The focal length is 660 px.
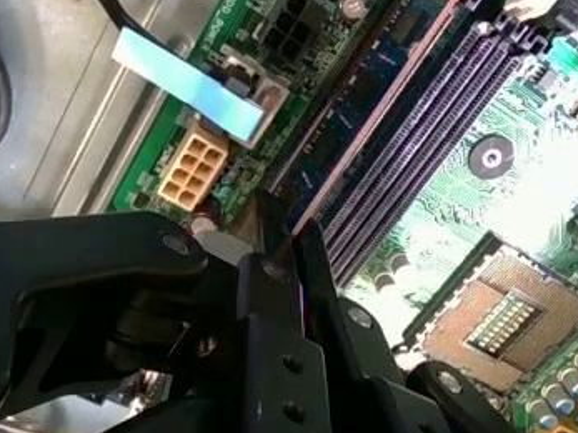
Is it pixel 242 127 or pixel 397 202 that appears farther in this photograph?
pixel 397 202

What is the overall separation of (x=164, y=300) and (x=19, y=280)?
28mm

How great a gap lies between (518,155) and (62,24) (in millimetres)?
123

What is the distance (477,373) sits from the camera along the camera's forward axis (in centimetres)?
20.5

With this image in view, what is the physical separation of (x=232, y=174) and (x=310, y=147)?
0.97 inches

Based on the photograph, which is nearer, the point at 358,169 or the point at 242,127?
the point at 242,127

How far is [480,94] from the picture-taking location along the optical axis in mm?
165

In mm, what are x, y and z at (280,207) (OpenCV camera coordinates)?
(-2, -2, 155)

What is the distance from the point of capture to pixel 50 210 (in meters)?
0.188

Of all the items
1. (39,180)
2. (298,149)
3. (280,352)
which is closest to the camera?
(280,352)

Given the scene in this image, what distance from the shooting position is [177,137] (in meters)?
0.168

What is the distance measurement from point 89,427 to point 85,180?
3.54 inches

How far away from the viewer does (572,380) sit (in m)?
0.207

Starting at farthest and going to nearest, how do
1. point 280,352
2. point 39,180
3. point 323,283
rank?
1. point 39,180
2. point 323,283
3. point 280,352

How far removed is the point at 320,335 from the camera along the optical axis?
0.119 meters

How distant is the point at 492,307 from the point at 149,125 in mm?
111

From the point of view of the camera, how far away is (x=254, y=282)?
0.116m

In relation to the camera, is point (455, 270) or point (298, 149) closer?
point (298, 149)

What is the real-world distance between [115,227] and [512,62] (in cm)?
10.5

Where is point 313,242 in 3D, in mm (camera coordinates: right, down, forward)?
(5, 6, 145)

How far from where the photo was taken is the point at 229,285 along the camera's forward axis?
11.6 cm

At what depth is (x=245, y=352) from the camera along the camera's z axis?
0.297 ft

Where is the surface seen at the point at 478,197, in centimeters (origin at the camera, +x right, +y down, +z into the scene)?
(5.1, -0.5, 18.2)
